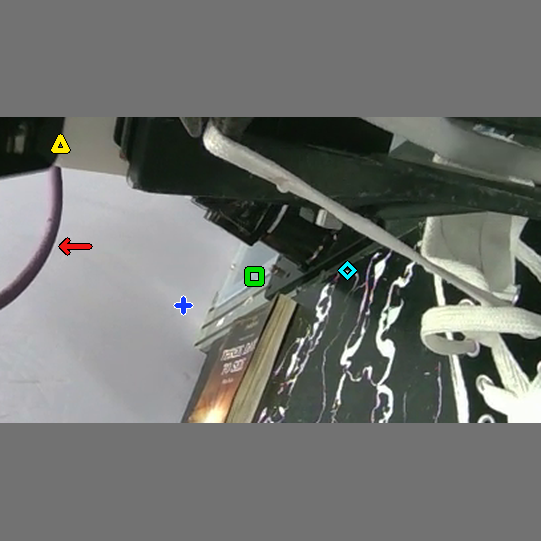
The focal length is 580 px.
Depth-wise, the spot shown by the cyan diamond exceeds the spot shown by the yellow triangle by 35.9 centimeters.
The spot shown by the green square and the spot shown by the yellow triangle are 57.7 centimeters apart.
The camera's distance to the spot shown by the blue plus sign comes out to 81.4 centimeters.
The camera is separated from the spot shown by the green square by 74.6 centimeters.
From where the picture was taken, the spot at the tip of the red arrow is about 75.3 centimeters away.
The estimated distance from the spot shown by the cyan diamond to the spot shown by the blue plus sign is 34.5 centimeters.
